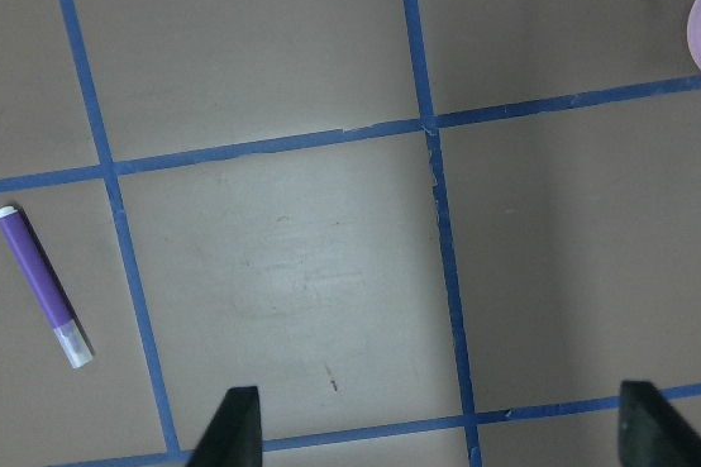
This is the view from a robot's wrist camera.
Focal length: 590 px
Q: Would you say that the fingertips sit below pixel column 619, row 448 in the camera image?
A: no
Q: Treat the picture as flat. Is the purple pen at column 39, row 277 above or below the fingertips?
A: above
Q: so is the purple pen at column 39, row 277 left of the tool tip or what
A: yes
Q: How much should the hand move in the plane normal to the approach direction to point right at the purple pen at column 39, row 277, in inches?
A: 11.0 in left, then 1.7 in down
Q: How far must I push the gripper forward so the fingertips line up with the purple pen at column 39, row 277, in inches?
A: 10.9 in
